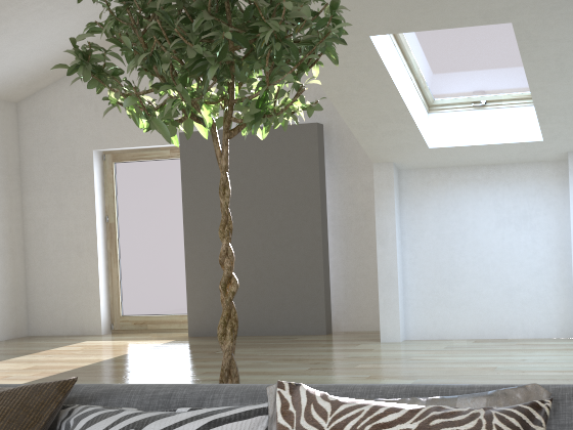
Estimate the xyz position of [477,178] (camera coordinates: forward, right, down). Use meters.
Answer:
(8.48, 1.80, -0.35)

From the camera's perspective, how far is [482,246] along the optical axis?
27.7ft

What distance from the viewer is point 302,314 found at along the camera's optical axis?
31.9 feet

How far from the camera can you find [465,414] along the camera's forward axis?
1.64 meters

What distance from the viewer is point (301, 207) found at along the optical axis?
973cm

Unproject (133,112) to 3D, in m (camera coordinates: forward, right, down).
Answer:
(2.64, -0.42, -0.28)

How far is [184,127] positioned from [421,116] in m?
5.48

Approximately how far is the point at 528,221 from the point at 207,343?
11.5 feet

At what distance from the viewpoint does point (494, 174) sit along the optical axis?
841cm

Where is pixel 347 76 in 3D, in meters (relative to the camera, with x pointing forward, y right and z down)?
(7.26, 0.48, -1.10)

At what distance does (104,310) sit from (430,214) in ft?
14.4

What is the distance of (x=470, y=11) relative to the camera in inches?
246

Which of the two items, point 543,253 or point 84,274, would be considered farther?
point 84,274

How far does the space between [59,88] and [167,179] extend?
1.66 meters

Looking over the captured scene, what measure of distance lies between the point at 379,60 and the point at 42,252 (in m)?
5.85

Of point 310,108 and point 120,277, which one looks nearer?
point 310,108

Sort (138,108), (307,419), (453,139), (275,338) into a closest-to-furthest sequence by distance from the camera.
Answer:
(307,419), (138,108), (453,139), (275,338)

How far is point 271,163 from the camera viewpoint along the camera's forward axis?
987cm

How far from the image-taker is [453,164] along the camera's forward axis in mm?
8514

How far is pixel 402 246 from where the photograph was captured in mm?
8752

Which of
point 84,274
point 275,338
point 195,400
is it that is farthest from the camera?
point 84,274

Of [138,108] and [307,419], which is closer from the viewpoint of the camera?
[307,419]

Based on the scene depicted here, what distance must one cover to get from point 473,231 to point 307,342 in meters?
1.98
